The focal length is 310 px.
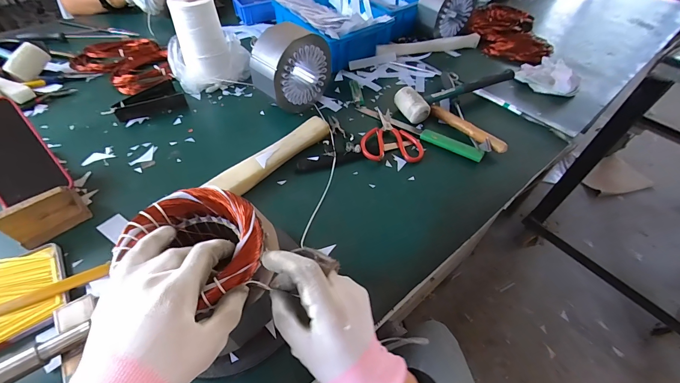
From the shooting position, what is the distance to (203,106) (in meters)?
0.641

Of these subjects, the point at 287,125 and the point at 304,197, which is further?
the point at 287,125

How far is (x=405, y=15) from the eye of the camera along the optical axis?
774 mm

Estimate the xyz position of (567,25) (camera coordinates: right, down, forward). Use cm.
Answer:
(152.0, -111.1, 205.6)

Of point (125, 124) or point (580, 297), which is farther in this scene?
point (580, 297)

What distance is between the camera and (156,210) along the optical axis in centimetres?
30.1

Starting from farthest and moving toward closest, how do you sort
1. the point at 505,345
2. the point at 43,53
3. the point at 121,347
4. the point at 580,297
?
the point at 580,297, the point at 505,345, the point at 43,53, the point at 121,347

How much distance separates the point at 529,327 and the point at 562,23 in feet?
7.001

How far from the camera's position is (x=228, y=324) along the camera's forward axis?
0.783ft

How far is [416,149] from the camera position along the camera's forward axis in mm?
571

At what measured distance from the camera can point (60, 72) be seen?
0.678 meters

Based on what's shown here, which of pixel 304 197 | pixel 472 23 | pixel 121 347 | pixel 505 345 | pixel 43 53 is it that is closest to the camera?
pixel 121 347

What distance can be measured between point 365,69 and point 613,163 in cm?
135.4

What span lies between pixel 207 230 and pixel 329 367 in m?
0.191

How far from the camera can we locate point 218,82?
26.50 inches

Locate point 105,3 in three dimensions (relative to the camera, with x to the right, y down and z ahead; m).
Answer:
(-0.670, -0.536, 0.879)

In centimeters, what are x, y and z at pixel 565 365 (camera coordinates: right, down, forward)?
(75.2, 57.9, 102.7)

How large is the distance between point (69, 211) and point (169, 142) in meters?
0.191

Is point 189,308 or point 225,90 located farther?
point 225,90

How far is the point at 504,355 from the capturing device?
3.343ft

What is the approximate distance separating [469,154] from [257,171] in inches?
14.53

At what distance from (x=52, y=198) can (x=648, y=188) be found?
2145 mm

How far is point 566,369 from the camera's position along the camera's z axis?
101.8 centimetres
